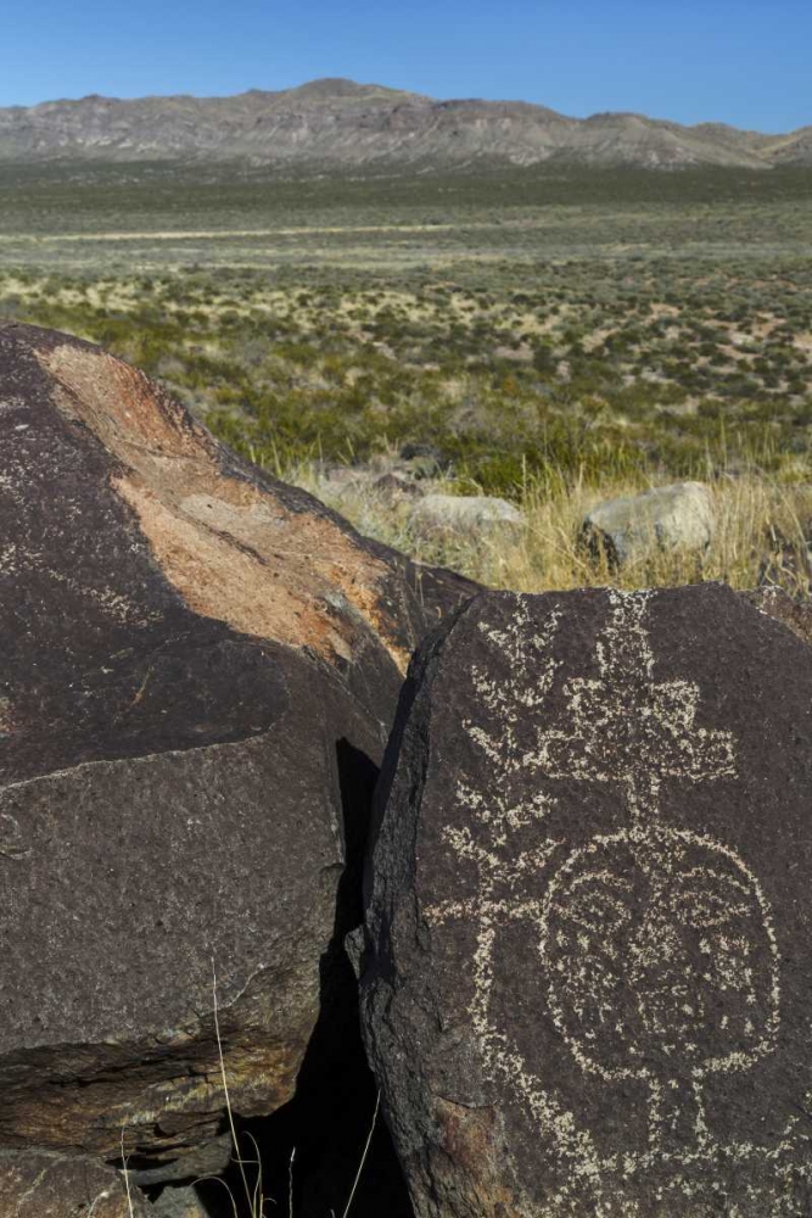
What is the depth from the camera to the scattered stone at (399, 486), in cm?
810.9
